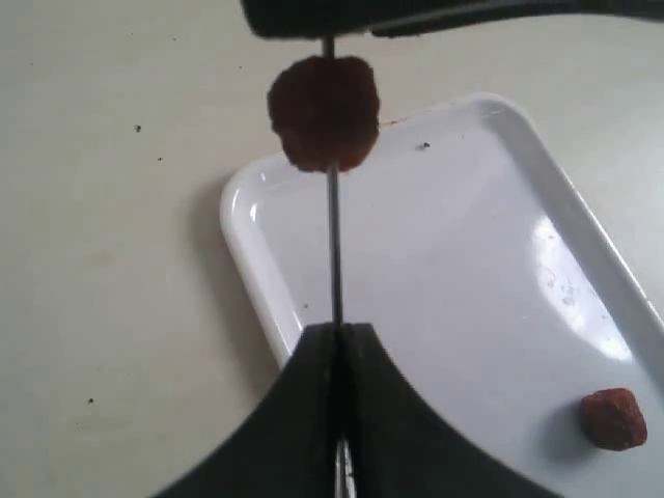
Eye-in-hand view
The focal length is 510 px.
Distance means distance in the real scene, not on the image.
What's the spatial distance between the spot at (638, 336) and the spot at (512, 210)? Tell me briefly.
They're about 9.3 cm apart.
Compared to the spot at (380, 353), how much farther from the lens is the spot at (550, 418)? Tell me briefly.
Around 14.7 cm deeper.
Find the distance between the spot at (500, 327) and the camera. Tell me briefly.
Roughly 25.9 cm from the viewpoint.
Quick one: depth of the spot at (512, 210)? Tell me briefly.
About 28.8 cm from the camera.
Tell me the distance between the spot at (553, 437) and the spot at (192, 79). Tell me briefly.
~25.4 cm
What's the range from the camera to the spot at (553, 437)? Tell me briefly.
Around 24.3 cm.
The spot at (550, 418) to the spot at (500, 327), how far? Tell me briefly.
Straight line: 4.7 cm.
